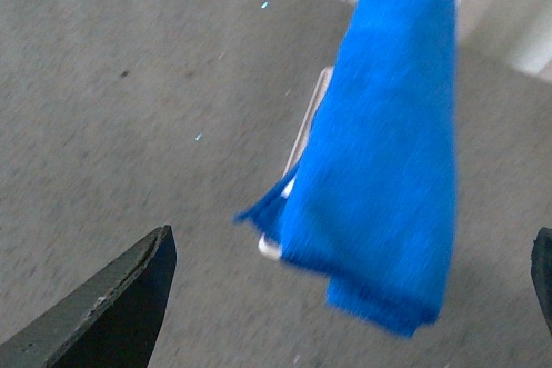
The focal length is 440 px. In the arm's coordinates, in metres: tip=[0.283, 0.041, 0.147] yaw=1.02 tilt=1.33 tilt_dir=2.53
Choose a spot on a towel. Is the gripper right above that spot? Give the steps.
Towel: pixel (365, 218)
Going straight down, the gripper lands: below the image
Gap right in the image ≈ 0.061 m
Gap up in the image ≈ 0.113 m
Image right, in the arm's axes = (cos(yaw), sin(yaw)) = (cos(1.02), sin(1.02)) = (0.523, 0.852)
Image up, in the arm's axes = (-sin(yaw), cos(yaw)) = (-0.852, 0.523)
Move = gap right * image right + gap up * image up = 0.061 * (0.523, 0.852) + 0.113 * (-0.852, 0.523) = (-0.064, 0.111) m
Target = tip + move = (0.283, 0.041) + (-0.064, 0.111) = (0.219, 0.152) m
Length of the move = sqrt((-0.064)^2 + 0.111^2) = 0.128 m
Lined up (within 0.02 m)? 0.128 >= 0.02, so no
